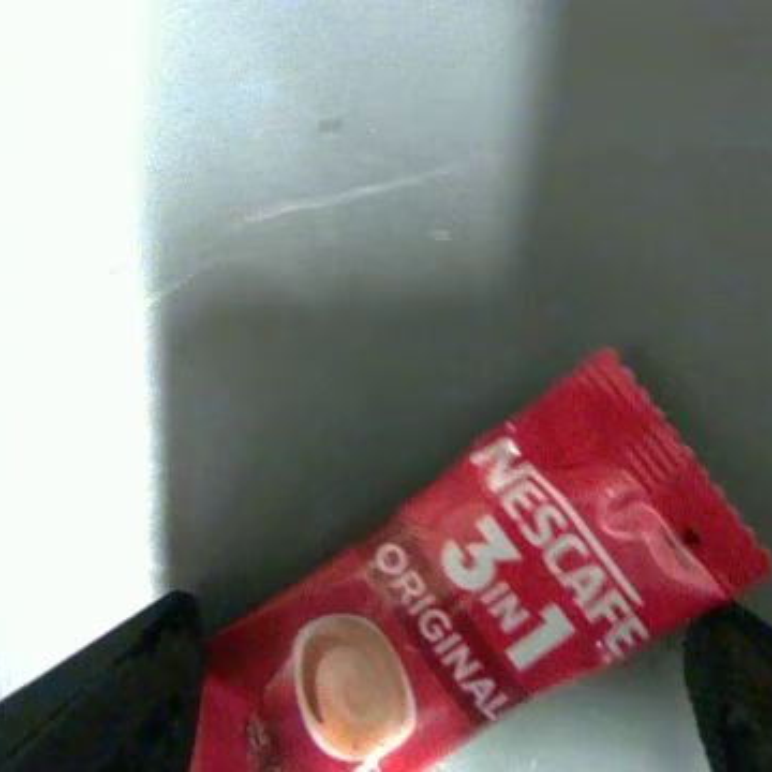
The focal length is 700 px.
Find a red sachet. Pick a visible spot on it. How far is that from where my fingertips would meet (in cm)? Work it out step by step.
Where the fingertips would meet: pixel (433, 633), depth ≈ 9.5 cm
Red sachet: pixel (571, 543), depth ≈ 8.4 cm
Ahead = object depth - fingertip depth = 8.4 - 9.5 = -1.1 cm
Right of the fingertips ≈ 1.7 cm
Down from the fingertips ≈ -1.5 cm
Total distance = sqrt(ahead^2 + right^2 + down^2) = sqrt((-1.1)^2 + 1.7^2 + (-1.5)^2) = 2.5 cm
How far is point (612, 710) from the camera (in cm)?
9.7
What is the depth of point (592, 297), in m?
0.087
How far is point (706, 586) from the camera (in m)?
0.084
